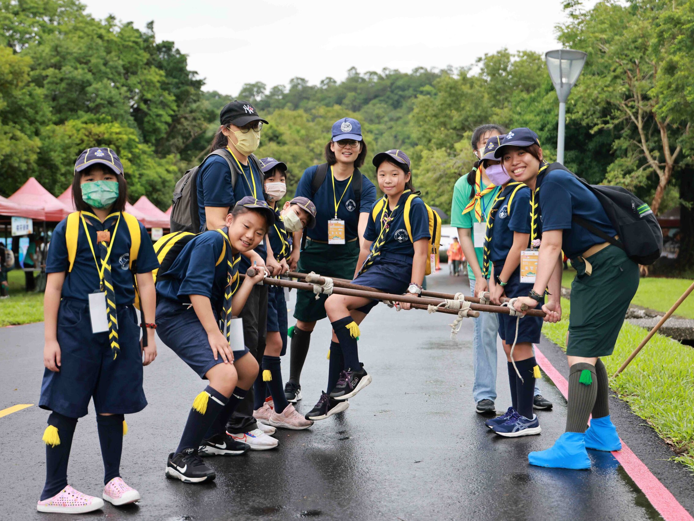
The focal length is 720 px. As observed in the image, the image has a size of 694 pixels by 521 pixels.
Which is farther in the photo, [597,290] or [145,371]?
[145,371]

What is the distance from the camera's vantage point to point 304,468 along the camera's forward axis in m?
4.51

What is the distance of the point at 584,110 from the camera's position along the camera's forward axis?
2847 cm

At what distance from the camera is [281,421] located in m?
5.52

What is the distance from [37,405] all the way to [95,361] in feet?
10.2

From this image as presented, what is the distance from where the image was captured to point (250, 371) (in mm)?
4474

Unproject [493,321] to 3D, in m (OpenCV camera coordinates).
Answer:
(1.24, 0.51, 6.11)

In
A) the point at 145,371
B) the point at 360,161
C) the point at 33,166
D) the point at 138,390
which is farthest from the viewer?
the point at 33,166

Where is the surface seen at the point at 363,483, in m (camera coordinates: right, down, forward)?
(0.10, 1.29, 4.22)

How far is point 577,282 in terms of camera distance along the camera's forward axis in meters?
4.68

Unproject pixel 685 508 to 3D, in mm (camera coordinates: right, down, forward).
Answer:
(1767, 1292, 3752)

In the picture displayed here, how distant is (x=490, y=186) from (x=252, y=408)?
8.46ft

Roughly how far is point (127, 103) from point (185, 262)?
140 ft

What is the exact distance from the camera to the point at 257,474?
4406 mm

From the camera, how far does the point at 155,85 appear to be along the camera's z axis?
1940 inches

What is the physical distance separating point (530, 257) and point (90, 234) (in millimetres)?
2731

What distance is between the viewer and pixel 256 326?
16.1 feet

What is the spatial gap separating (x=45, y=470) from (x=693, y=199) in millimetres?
32638

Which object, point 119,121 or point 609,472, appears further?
point 119,121

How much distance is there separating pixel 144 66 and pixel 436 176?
22.6m

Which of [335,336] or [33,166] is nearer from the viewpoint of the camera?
[335,336]

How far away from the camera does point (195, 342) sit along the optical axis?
4214 mm

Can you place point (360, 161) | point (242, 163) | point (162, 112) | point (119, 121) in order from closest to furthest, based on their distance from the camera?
point (242, 163) → point (360, 161) → point (119, 121) → point (162, 112)
